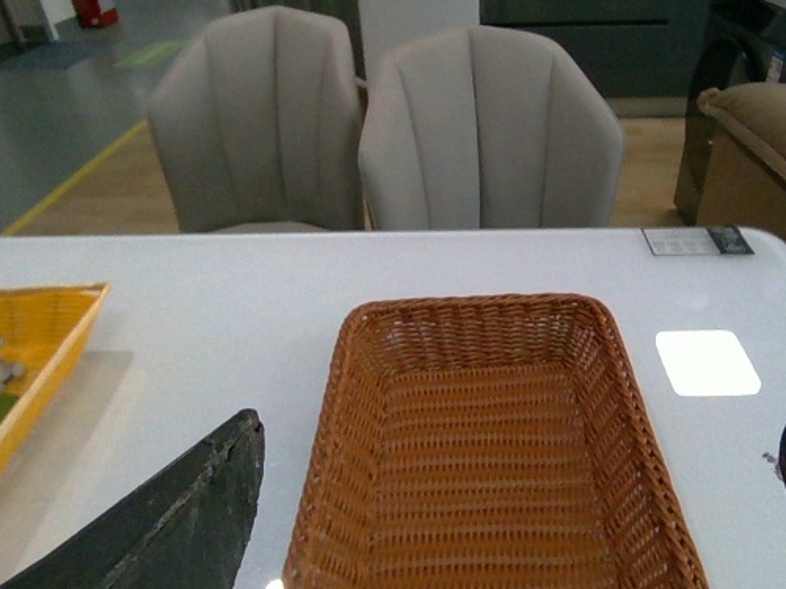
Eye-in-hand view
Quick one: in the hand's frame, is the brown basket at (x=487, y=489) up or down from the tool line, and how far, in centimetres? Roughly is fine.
30 down
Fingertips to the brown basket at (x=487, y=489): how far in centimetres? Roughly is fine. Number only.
40
